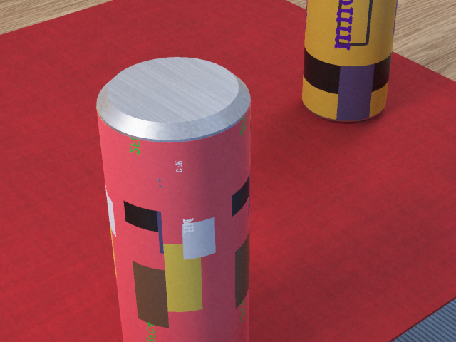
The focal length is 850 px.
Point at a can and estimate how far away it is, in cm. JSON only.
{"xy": [179, 199], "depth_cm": 28.4}
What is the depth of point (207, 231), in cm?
29.5
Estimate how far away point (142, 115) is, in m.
0.28
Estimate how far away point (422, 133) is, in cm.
51.1
